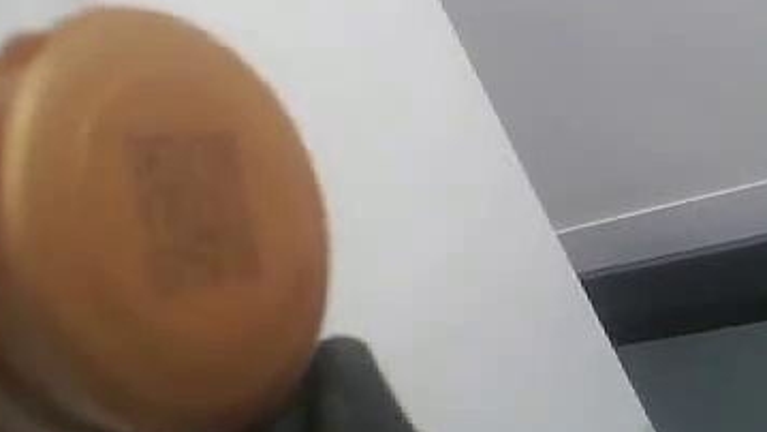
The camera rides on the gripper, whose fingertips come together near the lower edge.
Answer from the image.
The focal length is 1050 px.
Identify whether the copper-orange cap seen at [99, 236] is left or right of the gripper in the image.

Left

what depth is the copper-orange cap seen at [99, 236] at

0.085 meters

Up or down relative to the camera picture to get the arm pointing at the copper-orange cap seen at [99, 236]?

Up

